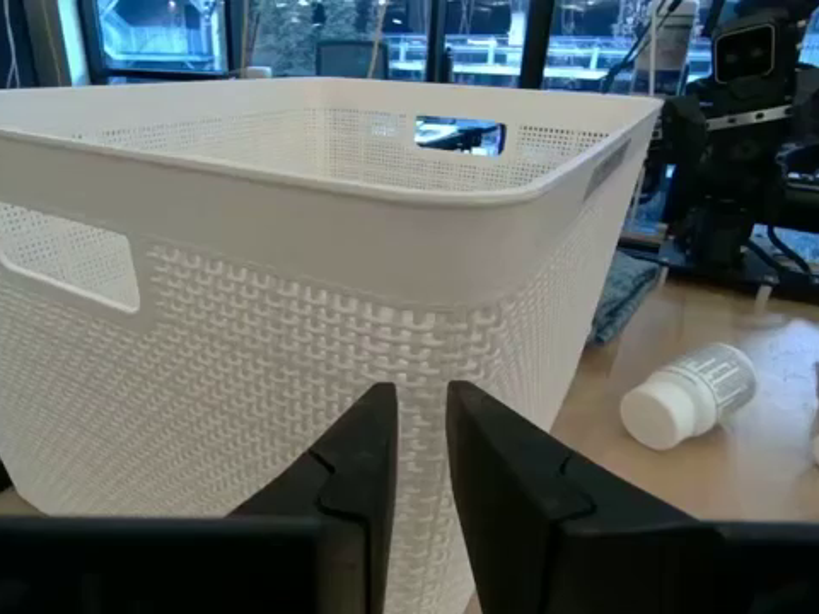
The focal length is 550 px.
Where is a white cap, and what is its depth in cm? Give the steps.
Position in the image: (656, 406)
Edges: (629, 433), (688, 395)
Size in the image = sqrt((688 - 629)^2 + (433 - 395)^2) = 70 px
Real size ≈ 4.7 cm
Depth = focal length * real size / size in the image = 550 * 4.7 / 70 = 36.9 cm
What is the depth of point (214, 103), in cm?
37.8
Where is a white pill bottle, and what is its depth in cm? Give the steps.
Position in the image: (702, 386)
Edges: (628, 430), (751, 363)
Size in the image = sqrt((751 - 628)^2 + (430 - 363)^2) = 140 px
Real size ≈ 10.4 cm
Depth = focal length * real size / size in the image = 550 * 10.4 / 140 = 40.9 cm
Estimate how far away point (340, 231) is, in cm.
11.8
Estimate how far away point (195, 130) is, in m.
0.36
